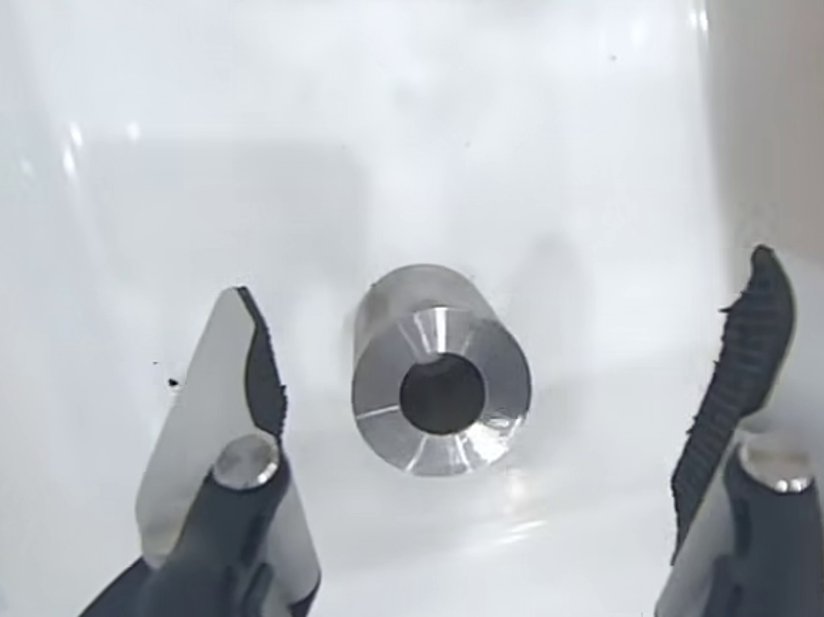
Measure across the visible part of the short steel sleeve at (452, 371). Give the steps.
Actual span ≈ 3.6 cm
Edges: (354, 371), (529, 371)
Span in the image = 529 − 354 = 175 px
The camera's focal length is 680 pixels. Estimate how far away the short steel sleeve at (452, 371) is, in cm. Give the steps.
Distance from the camera = focal length × actual span ÷ span in the image = 680 × 3.6 ÷ 175 = 14.0 cm
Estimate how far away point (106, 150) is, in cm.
16.8
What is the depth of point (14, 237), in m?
0.169
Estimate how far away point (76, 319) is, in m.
0.175
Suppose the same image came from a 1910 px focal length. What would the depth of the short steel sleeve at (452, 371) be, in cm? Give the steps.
Distance from the camera = focal length × actual span ÷ span in the image = 1910 × 3.6 ÷ 175 = 39.3 cm
